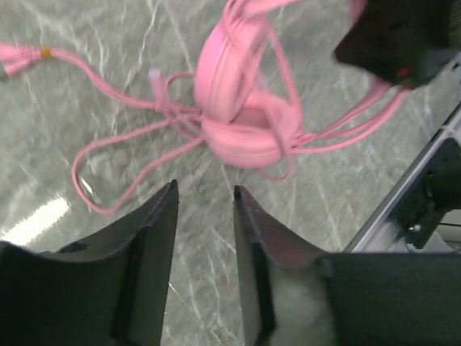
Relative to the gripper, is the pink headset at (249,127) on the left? No.
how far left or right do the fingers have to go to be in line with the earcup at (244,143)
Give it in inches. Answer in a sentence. The side-to-side move that centers the gripper on the earcup at (244,143) is 1.2in to the right.
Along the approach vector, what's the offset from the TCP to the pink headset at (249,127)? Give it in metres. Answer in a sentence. The forward offset of the pink headset at (249,127) from the gripper's fingertips along the gripper's pointing direction is 0.143m.
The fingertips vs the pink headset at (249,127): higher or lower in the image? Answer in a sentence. In the image, the fingertips appear lower than the pink headset at (249,127).
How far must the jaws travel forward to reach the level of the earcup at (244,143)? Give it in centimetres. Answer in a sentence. The gripper's remaining advance to be level with the earcup at (244,143) is 12.7cm.
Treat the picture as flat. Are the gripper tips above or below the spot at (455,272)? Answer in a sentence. In the picture, the gripper tips are above the spot at (455,272).
